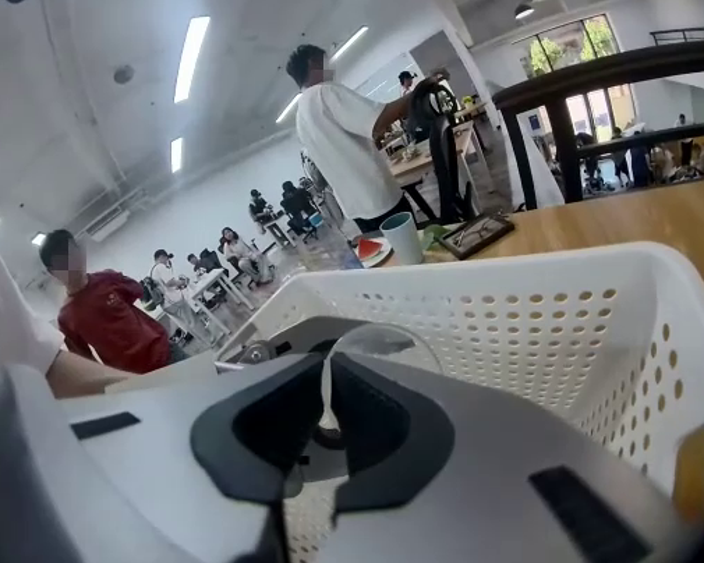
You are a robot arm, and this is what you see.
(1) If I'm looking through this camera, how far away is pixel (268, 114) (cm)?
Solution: 491.4cm
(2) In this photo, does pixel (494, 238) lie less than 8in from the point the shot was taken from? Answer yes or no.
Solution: no
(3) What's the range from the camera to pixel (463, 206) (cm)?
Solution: 82.3cm
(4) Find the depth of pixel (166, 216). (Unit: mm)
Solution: 3752mm
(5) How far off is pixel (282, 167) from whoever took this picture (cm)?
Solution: 552.6cm
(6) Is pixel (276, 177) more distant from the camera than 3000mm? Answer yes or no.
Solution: yes
